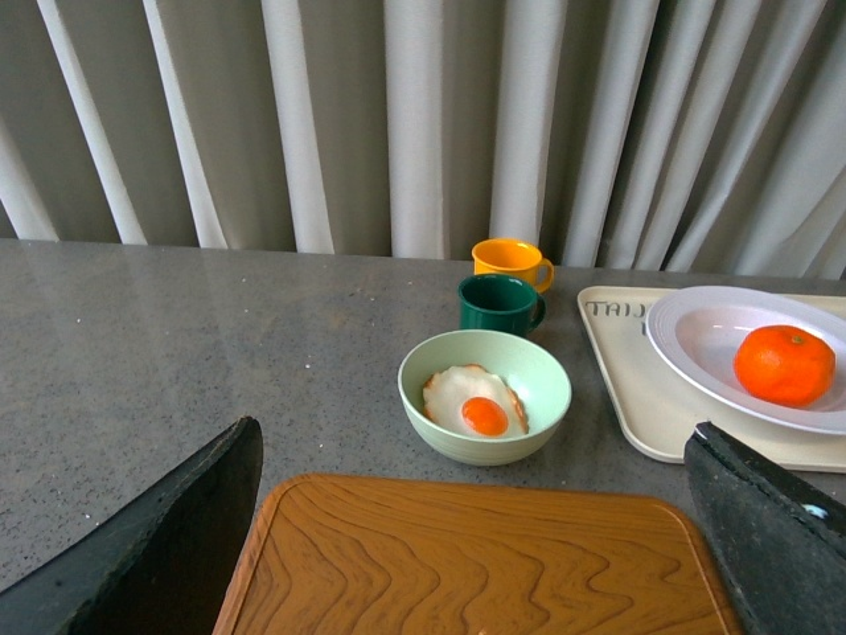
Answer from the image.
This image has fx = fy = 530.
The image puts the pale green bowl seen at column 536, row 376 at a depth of 44 centimetres.
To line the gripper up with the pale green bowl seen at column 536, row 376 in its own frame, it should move 9 centimetres right and 19 centimetres down.
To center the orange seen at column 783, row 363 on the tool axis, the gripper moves 29 centimetres right and 17 centimetres down.
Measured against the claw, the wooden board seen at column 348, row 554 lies left.
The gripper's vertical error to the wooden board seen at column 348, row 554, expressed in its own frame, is 21 centimetres down.
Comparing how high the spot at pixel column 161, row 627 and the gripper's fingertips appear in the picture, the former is lower.
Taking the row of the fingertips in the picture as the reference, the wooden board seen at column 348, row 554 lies below it.
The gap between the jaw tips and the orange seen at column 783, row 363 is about 44 centimetres.
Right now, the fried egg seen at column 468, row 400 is 32 centimetres from the gripper tips.
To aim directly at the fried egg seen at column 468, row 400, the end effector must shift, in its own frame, down.
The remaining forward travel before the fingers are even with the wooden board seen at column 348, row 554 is 13 centimetres.
